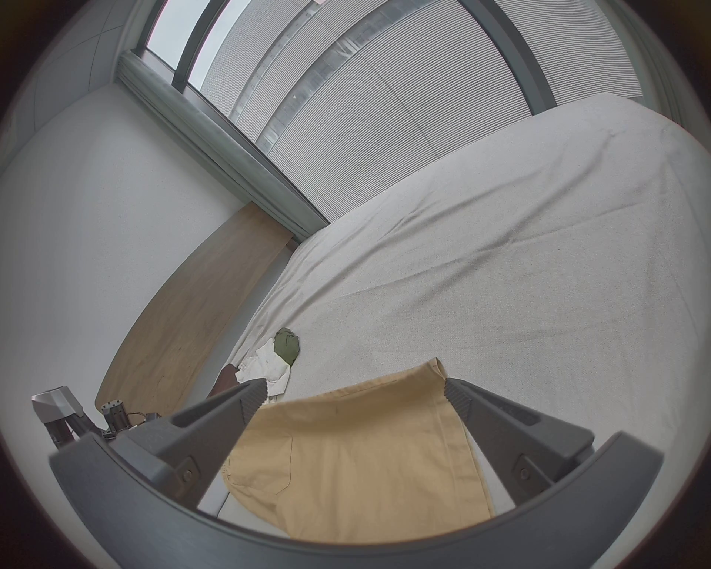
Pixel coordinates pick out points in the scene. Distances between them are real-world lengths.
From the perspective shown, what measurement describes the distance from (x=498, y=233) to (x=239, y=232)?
4.125 ft

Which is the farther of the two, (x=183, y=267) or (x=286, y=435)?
(x=183, y=267)

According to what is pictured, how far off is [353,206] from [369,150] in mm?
346

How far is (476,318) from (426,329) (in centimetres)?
6.9

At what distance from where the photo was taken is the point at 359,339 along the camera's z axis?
0.33 m

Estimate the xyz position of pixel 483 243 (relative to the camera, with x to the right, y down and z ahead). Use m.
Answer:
(0.205, -0.068, 0.269)

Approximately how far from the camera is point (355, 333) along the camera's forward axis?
1.138ft

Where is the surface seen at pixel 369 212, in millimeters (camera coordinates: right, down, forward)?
(59, -313, 790)

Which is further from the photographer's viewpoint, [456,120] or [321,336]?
[456,120]

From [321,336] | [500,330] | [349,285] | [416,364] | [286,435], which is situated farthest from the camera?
[349,285]

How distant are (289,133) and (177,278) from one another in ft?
3.23

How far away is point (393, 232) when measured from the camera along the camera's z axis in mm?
501

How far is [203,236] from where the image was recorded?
0.95 meters

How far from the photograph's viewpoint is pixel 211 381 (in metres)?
0.75

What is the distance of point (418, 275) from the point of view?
33.0 cm

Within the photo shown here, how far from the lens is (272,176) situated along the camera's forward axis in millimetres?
1004

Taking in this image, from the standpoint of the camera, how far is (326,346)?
1.248 feet

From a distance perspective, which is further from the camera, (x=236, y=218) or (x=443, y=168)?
(x=236, y=218)

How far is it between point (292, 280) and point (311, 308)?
37.0 centimetres

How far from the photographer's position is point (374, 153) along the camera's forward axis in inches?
33.96

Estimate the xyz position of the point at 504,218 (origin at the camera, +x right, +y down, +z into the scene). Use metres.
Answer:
(0.252, -0.113, 0.264)

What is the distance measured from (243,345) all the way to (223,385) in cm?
28.5

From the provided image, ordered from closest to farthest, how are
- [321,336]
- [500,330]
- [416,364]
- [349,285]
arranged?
[500,330] → [416,364] → [321,336] → [349,285]
